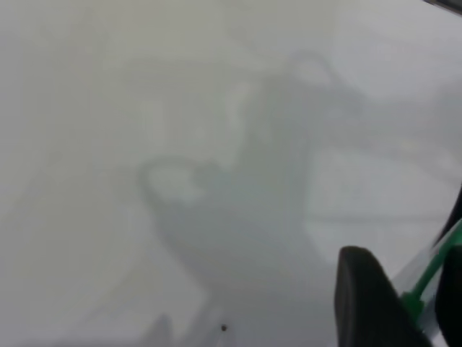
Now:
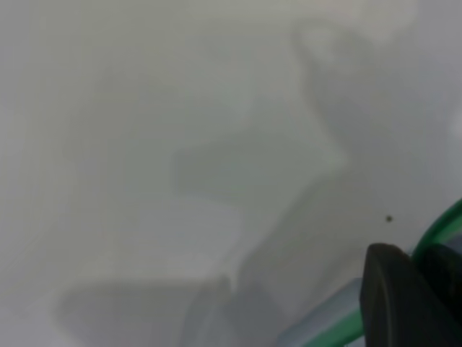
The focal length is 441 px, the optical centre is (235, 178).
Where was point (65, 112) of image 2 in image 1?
out of view
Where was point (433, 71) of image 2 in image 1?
[248, 186]
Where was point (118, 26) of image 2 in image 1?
out of view
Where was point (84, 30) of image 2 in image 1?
out of view
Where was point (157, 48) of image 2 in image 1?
out of view
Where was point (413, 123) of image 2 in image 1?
[232, 238]
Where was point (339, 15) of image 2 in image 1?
[158, 143]
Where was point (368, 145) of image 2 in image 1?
[191, 267]
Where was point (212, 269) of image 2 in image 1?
out of view
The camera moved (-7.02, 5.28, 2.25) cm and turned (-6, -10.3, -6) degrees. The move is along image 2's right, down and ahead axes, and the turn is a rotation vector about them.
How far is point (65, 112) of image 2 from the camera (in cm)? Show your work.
Same point in image 1: out of view, so can't triangulate
Depth: about 27.4 cm
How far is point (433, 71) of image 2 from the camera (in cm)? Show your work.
Same point in image 1: (248, 186)
Lens distortion: small
Without the rotation = (248, 186) rotated by (6, 10.3, 6) degrees = (330, 145)
Disparity in x = 330 - 433 = -103 px
Pixels from centre = 330 - 235 = 95 px
Depth = (focal length * move right - pixels from centre * move ahead) / disparity = (441 * (-7.02) - 95 * 2.25) / (-103) = (-3095.82 - 213.75) / (-103) = -3309.57 / (-103) = 32.1 cm
